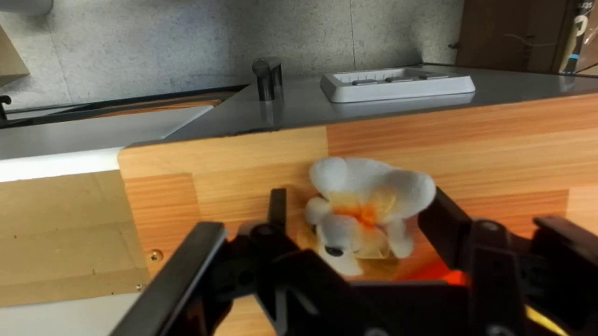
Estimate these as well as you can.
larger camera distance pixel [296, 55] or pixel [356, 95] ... pixel [296, 55]
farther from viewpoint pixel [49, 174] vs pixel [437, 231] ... pixel [49, 174]
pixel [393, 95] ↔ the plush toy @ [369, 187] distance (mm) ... 137
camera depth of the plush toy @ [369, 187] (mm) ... 144
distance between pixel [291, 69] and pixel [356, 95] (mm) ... 487
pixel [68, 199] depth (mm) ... 275
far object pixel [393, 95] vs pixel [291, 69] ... pixel [291, 69]
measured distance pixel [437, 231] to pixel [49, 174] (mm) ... 200
